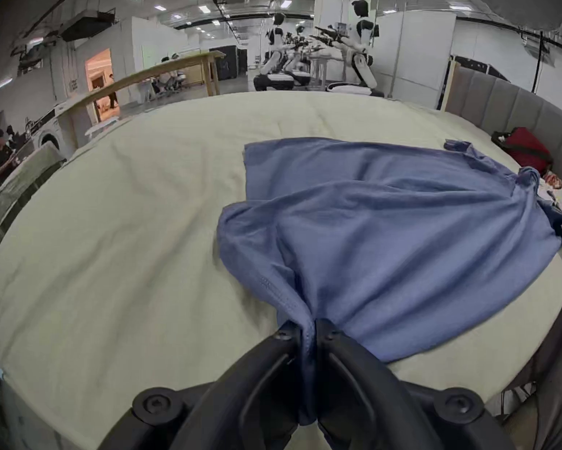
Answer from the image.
Operator: For this image, determine the depth of the spot at column 266, row 97. Use m. Reply in plain English.
Robot: The depth is 0.714 m.
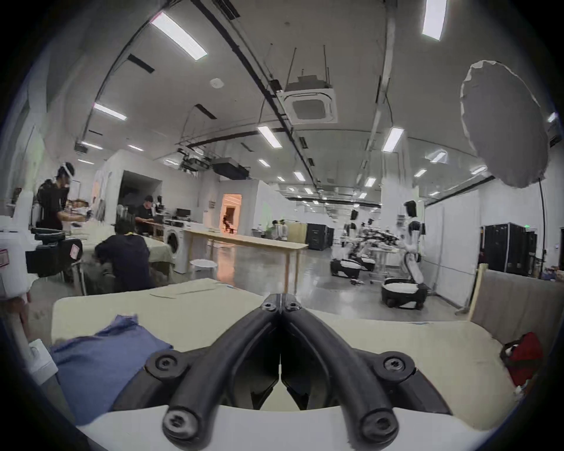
Operator: For this image, determine the depth of the spot at column 233, row 256. Use m. Reply in plain English.
Robot: The depth is 4.967 m.
